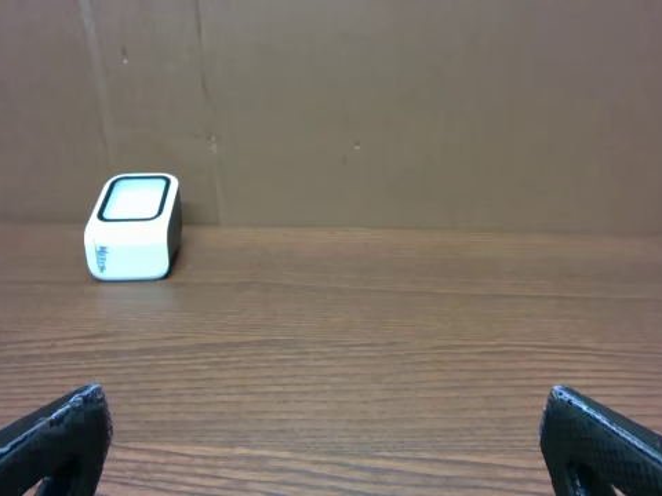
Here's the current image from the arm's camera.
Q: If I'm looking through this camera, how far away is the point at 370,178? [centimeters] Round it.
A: 60 centimeters
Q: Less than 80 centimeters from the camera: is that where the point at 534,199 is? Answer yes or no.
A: Yes
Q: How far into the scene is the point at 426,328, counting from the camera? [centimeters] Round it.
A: 42 centimeters
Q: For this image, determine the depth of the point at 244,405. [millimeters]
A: 332 millimeters
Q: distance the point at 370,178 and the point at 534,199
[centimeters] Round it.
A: 22 centimeters
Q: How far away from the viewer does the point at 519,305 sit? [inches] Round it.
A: 18 inches
